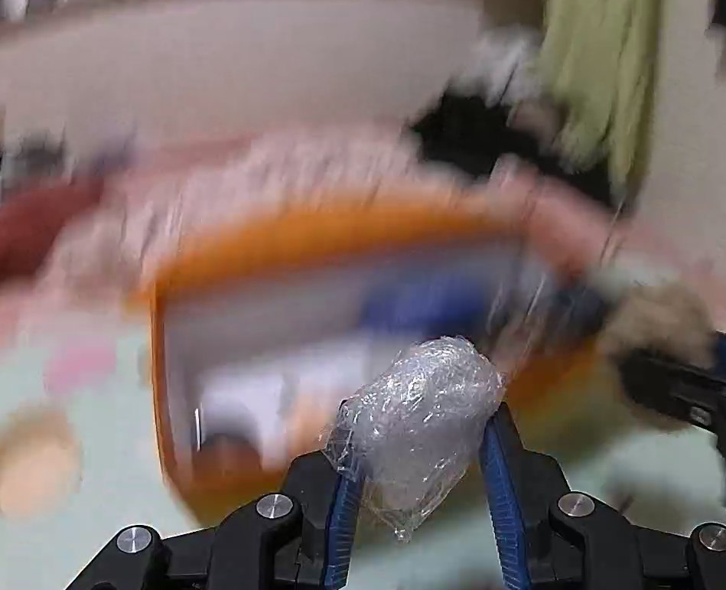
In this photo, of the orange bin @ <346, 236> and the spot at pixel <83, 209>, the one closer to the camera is the orange bin @ <346, 236>.
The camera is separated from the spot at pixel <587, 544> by 64 millimetres.
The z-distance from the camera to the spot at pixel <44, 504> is 196 millimetres.
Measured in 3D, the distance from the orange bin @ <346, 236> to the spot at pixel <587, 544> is 225 millimetres.
